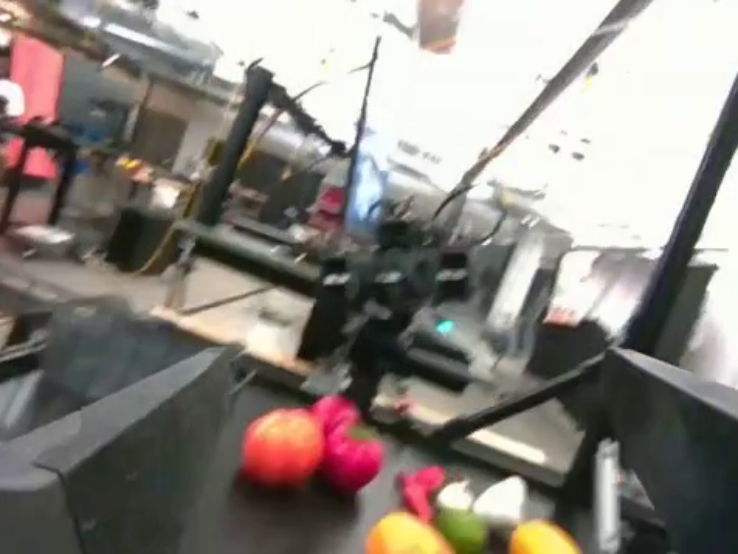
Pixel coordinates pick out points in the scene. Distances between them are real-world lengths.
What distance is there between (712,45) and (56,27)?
5816mm

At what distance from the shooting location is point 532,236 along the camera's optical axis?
14.904 ft

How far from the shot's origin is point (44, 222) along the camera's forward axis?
14.587 feet

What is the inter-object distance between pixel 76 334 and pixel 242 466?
22.7 cm

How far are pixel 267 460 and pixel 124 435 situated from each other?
45.0cm

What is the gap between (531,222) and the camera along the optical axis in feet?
14.703

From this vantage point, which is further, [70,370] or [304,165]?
[304,165]

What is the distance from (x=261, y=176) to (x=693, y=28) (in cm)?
359.6

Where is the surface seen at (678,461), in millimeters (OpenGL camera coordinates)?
(52, -31, -83)

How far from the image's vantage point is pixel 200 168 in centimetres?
484.9

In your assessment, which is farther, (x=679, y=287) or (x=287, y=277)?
(x=287, y=277)

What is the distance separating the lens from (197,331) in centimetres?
84.2

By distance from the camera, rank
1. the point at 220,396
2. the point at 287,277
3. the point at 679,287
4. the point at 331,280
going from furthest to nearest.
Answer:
the point at 287,277, the point at 679,287, the point at 331,280, the point at 220,396

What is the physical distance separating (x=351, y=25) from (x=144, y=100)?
2139mm

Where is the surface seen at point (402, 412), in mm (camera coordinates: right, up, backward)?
(53, -213, -791)

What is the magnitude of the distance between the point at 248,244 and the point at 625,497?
913 millimetres

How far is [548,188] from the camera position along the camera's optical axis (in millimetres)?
4439

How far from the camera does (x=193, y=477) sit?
0.089m

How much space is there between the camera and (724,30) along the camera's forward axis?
136.74 inches

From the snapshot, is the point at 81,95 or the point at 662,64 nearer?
the point at 662,64

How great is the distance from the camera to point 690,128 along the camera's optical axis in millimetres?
3782

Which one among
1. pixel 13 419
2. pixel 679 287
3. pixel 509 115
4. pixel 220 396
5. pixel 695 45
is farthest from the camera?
pixel 509 115

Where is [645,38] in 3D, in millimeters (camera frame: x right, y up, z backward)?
(2082, 1797, -3737)
